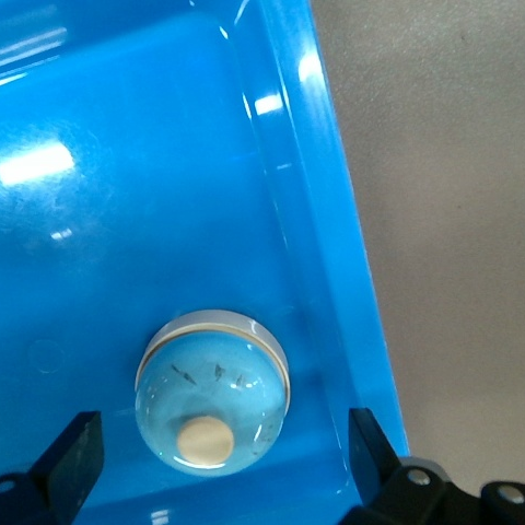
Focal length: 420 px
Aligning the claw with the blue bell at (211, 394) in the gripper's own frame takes four millimetres left and seventeen millimetres up.
